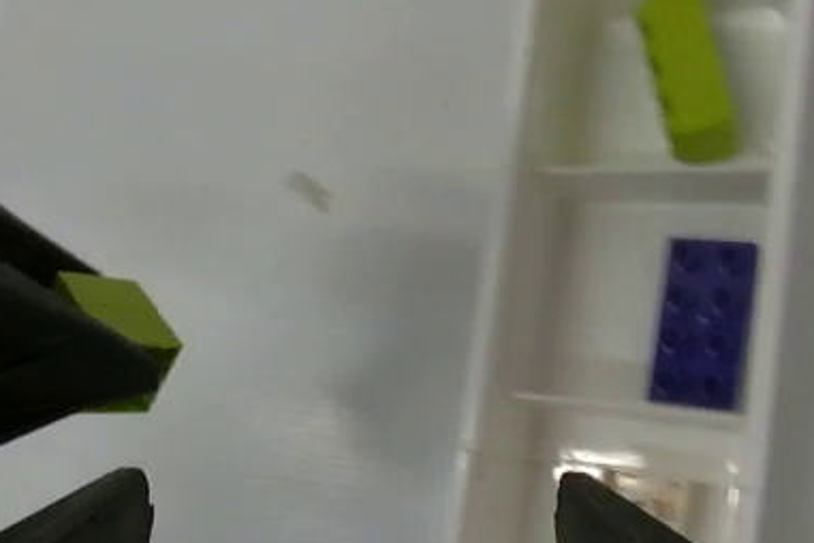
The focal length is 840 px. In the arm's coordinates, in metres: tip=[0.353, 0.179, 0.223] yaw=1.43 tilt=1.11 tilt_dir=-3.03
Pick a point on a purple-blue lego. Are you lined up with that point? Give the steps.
Purple-blue lego: at (712, 274)
Spot straight below the gripper: (599, 516)
Gap right in the image ≈ 0.048 m
Gap up in the image ≈ 0.088 m
Image right, in the arm's axes = (cos(yaw), sin(yaw)) = (cos(1.43), sin(1.43)) = (0.140, 0.990)
Image up, in the arm's axes = (-sin(yaw), cos(yaw)) = (-0.990, 0.140)
Move = gap right · image right + gap up · image up = 0.048 · (0.140, 0.990) + 0.088 · (-0.990, 0.140) = (-0.080, 0.060) m
New position = tip + move = (0.353, 0.179) + (-0.080, 0.060) = (0.273, 0.239) m
Length of the move = √((-0.080)² + 0.060²) = 0.100 m
Lined up (within 0.02 m)? 0.100 ≥ 0.02, so no
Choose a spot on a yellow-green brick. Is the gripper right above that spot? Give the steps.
Yellow-green brick: at (674, 18)
Spot straight below the gripper: (599, 516)
Gap right in the image ≈ 0.043 m
Gap up in the image ≈ 0.180 m
Image right, in the arm's axes = (cos(yaw), sin(yaw)) = (cos(1.43), sin(1.43)) = (0.140, 0.990)
Image up, in the arm's axes = (-sin(yaw), cos(yaw)) = (-0.990, 0.140)
Move = gap right · image right + gap up · image up = 0.043 · (0.140, 0.990) + 0.180 · (-0.990, 0.140) = (-0.172, 0.068) m
New position = tip + move = (0.353, 0.179) + (-0.172, 0.068) = (0.181, 0.247) m
Length of the move = √((-0.172)² + 0.068²) = 0.185 m
Lined up (within 0.02 m)? 0.185 ≥ 0.02, so no
